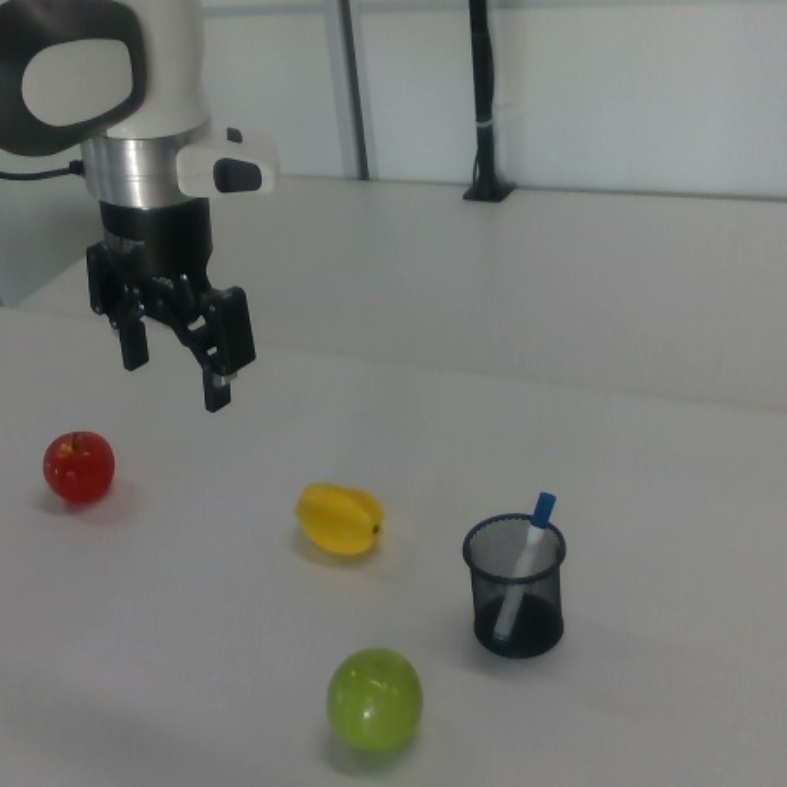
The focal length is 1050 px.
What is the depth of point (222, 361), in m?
0.752
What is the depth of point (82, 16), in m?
0.587
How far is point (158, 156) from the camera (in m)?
0.674
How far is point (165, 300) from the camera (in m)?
0.754
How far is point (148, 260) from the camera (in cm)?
72.1
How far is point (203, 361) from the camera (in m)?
0.766
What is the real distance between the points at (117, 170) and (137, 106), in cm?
4.8
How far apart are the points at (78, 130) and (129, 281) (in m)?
0.183
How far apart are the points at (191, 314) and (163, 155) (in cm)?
12.6
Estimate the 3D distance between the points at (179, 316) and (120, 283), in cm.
9.1
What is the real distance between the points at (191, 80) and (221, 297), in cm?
14.6
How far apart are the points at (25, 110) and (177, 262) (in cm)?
17.1
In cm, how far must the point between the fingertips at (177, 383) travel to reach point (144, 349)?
4.6
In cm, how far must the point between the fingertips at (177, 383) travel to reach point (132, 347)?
4.8
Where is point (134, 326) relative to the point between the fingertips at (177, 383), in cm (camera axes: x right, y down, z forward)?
-3.5, -4.5, 0.3
